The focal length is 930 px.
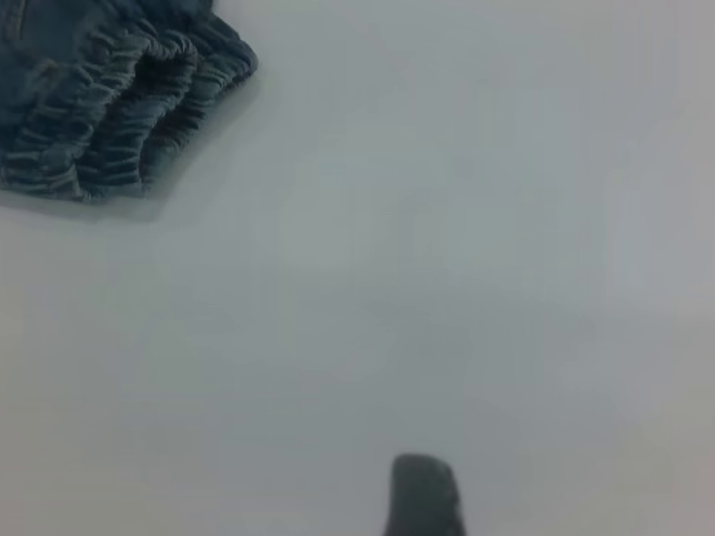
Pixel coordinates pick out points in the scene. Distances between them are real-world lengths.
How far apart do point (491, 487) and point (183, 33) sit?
0.467m

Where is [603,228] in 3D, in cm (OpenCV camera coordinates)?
(13.1, -2.1, 51.0)

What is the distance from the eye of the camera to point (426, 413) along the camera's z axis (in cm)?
44.3

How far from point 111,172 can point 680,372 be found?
302 mm

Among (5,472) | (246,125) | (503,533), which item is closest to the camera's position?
(503,533)

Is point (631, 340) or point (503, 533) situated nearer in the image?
point (503, 533)

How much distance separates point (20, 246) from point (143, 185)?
71mm

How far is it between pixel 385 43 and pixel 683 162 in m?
0.187

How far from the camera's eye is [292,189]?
51.2 cm

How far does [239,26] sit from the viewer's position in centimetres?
58.1

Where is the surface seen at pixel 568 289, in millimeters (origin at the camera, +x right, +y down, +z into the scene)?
(108, 11, 487)

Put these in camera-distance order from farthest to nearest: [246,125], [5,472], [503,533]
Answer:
1. [246,125]
2. [5,472]
3. [503,533]

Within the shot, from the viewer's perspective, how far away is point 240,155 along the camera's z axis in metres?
0.523

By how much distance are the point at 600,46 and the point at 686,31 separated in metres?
0.058

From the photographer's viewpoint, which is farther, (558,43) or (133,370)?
(558,43)

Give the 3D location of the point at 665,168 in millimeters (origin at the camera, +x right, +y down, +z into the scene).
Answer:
(172, -56, 537)

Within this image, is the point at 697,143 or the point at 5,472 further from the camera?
the point at 697,143

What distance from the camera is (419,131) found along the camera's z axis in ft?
1.775

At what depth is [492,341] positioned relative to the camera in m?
0.467

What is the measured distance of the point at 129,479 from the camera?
1.365ft

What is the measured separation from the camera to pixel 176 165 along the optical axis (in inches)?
20.36

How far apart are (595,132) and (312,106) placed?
0.164 metres

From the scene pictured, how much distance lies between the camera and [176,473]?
419 millimetres
